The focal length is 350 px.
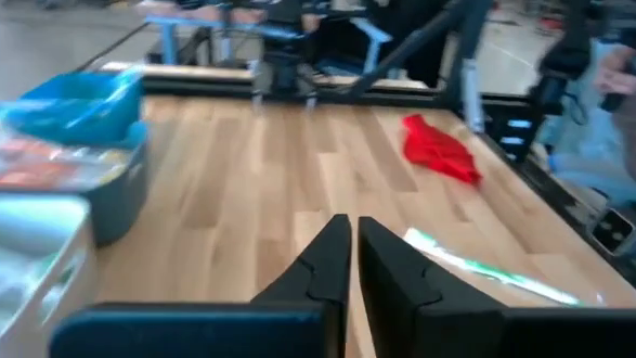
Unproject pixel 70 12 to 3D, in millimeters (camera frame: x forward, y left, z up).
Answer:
(4480, 3174, 2137)

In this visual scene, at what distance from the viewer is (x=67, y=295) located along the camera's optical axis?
26.1cm

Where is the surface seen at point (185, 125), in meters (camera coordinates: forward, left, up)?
(0.589, 0.222, 0.090)

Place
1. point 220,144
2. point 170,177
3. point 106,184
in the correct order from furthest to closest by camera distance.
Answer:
point 220,144
point 170,177
point 106,184

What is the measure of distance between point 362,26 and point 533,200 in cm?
149.9

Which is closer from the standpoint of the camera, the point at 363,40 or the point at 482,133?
the point at 482,133

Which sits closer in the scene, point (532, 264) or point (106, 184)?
point (106, 184)

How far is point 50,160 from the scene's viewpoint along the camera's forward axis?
1.199 ft

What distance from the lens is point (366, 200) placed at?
1.519 ft

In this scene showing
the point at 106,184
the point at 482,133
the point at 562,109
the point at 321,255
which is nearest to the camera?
the point at 321,255

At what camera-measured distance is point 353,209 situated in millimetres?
443

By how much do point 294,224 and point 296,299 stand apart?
0.353 m

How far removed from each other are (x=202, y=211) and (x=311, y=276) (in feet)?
1.220

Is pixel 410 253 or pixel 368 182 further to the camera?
pixel 368 182

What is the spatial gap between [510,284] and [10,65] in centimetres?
391.9

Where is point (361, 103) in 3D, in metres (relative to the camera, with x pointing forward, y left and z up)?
(0.733, -0.090, 0.157)

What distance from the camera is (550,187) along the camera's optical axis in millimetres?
527

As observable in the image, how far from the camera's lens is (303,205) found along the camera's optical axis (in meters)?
0.442

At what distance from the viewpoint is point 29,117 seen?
0.440 m

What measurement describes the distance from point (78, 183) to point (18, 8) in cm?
584.6

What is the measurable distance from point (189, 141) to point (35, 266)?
301mm

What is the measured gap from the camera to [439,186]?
506 millimetres

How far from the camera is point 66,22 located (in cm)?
410.5
